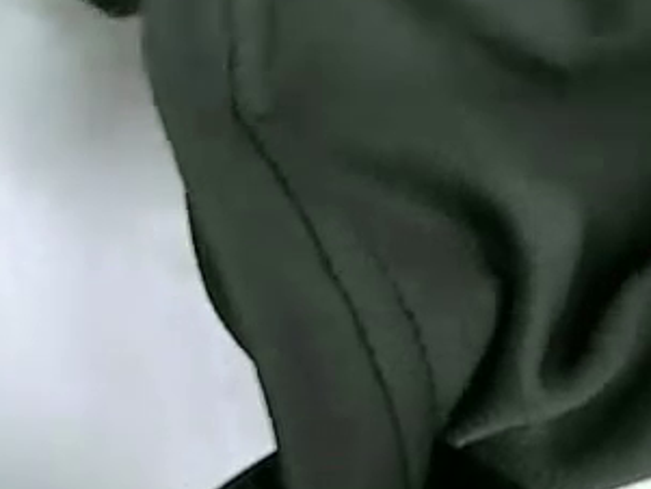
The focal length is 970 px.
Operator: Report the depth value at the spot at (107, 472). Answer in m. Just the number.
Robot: 0.224
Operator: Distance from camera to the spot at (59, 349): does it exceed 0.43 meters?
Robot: No
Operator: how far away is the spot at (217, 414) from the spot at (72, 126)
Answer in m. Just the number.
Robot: 0.068
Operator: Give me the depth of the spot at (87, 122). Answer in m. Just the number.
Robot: 0.190
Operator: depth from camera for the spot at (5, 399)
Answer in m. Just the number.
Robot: 0.218
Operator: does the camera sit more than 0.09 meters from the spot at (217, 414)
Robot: Yes
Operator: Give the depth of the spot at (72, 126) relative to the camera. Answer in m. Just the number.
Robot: 0.191
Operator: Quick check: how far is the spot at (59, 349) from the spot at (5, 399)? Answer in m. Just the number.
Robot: 0.018
